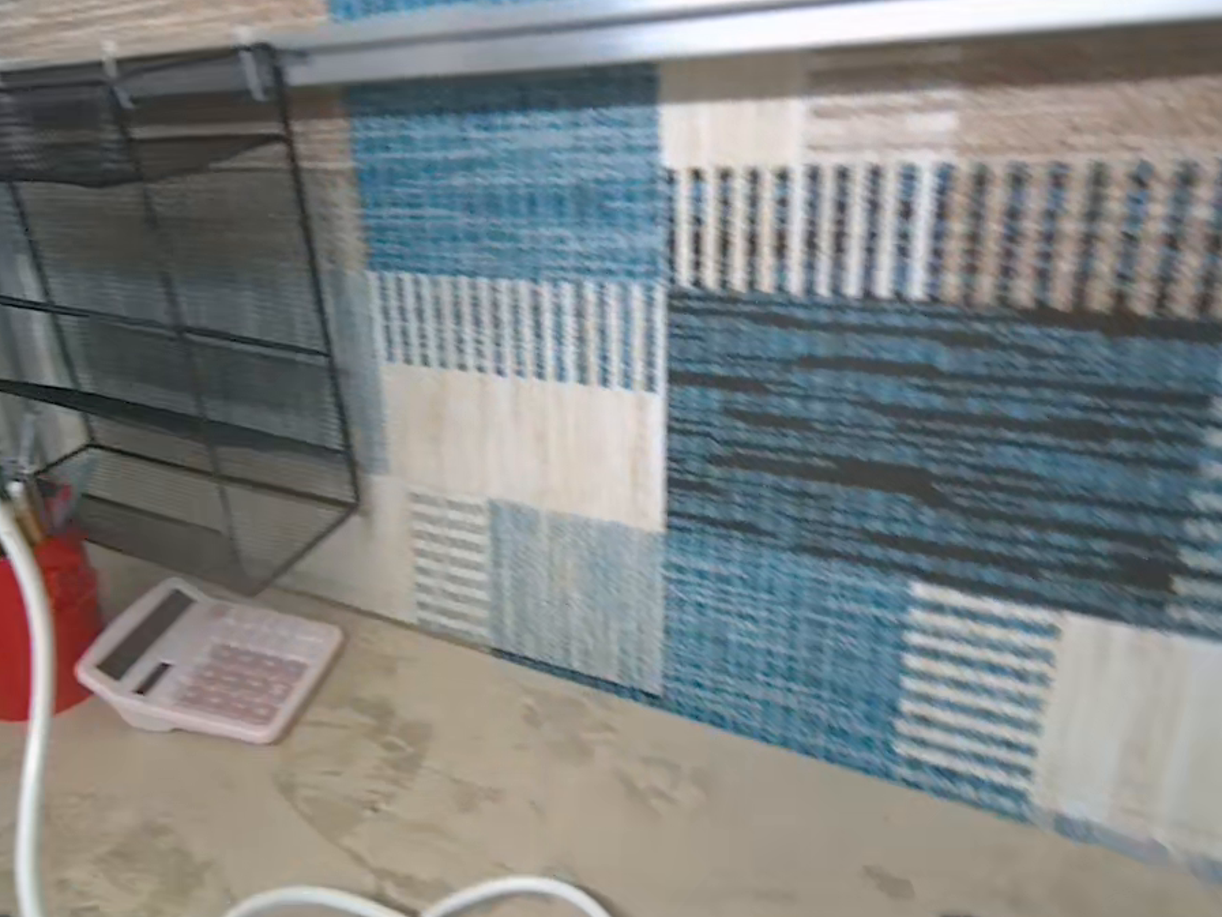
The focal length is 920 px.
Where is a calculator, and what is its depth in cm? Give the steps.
Pixel: (196, 662)
Endpoints: (101, 635), (307, 698)
Apparent size = sqrt((307 - 101)^2 + (698 - 635)^2) = 215 px
True size ≈ 15.2 cm
Distance = focal length * true size / apparent size = 920 * 15.2 / 215 = 65.0 cm
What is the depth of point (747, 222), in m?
0.485
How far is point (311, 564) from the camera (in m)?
0.760
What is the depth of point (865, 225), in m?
0.452
